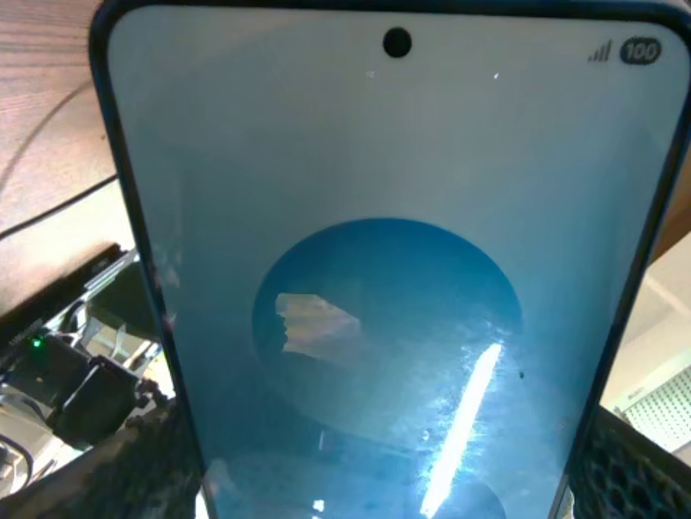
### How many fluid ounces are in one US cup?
8 fluid ounces

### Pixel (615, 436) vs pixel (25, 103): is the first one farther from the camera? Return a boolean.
false

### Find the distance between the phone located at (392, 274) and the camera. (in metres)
about 0.071 meters

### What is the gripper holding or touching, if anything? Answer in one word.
Phone

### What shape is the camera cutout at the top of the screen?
The camera cutout is round.

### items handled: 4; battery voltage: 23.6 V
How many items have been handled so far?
4 items have been handled so far.

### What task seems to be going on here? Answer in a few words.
Gripping or handling a phone

